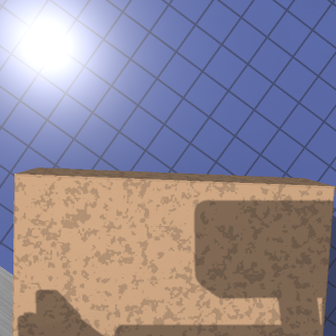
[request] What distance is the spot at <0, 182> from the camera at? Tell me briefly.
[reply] That's 17.6 centimetres.
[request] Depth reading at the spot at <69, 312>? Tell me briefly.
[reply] About 15.0 centimetres.
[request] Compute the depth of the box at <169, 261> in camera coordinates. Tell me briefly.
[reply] It's about 15.0 centimetres away.
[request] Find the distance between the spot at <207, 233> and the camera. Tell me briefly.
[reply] The spot at <207, 233> sits about 15.0 centimetres away.
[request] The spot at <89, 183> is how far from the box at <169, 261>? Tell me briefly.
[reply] Somewhere around 4.5 centimetres.
